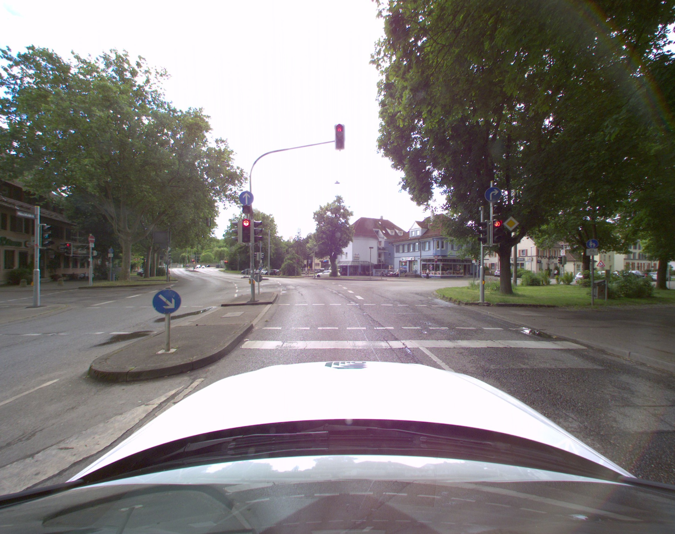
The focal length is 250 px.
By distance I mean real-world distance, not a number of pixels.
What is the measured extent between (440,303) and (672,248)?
18.6m

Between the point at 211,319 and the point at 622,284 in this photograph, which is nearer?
the point at 211,319

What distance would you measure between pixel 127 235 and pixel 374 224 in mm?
49285

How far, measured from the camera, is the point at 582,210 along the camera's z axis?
9147 millimetres

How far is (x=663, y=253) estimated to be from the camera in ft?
56.0

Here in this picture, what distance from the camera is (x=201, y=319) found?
24.7 feet

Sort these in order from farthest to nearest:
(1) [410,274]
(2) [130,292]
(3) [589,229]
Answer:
(1) [410,274] → (3) [589,229] → (2) [130,292]

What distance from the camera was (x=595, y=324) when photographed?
6948 mm

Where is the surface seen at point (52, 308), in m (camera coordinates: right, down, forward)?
(-11.63, 1.68, 10.16)

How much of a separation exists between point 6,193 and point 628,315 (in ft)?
144

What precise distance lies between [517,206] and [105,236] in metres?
37.7

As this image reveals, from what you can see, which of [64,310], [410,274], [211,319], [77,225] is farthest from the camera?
[410,274]

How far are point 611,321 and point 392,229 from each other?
5562cm

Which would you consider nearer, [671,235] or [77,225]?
[671,235]

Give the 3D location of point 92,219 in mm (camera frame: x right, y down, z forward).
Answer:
(-24036, -4363, 24276)

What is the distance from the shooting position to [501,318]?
25.0 ft

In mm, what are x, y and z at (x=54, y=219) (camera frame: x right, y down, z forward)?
(-29843, -4682, 26149)

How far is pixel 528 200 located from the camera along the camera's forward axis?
39.1 feet

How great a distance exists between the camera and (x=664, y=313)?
924 centimetres

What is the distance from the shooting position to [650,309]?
10107 mm

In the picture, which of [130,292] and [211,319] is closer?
[211,319]

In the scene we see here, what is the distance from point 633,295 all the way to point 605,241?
12.5m

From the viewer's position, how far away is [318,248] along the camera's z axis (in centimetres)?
3774
